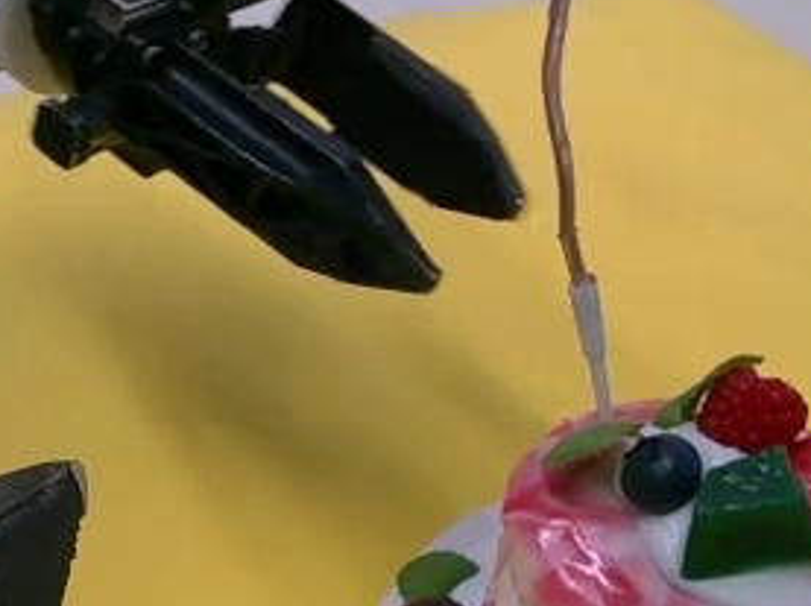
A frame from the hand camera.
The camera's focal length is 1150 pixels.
### I'm about to grab the red berry at <753, 411>. How wide is it? Measure in centimeters. A rough figure will do.
2 cm.

### Compare the depth of the green leaf at <428, 578> and the red berry at <753, 411>. Which is farther?
A: the red berry B: the green leaf
B

### Depth reading at the dark berry at <663, 469>?
A: 41 cm B: 20 cm
B

